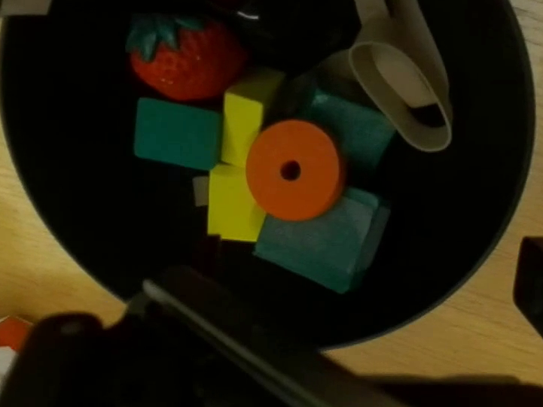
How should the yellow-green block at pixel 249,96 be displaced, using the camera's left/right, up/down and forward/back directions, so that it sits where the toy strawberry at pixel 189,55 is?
left: 0.020 meters, up: 0.012 meters, back: 0.015 meters
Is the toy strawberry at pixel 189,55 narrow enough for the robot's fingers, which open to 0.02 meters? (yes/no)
no
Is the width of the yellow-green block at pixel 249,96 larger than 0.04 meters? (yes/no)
no
